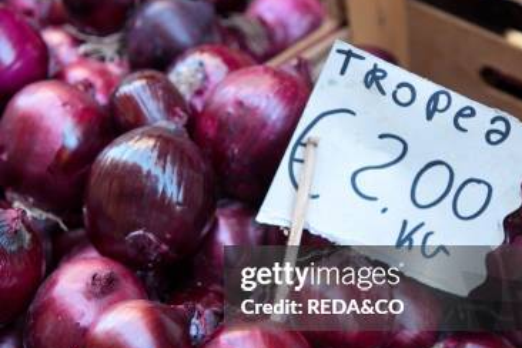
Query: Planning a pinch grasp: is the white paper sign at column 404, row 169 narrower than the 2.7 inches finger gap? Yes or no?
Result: no
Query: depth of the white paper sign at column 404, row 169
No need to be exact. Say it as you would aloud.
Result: thirty-two inches
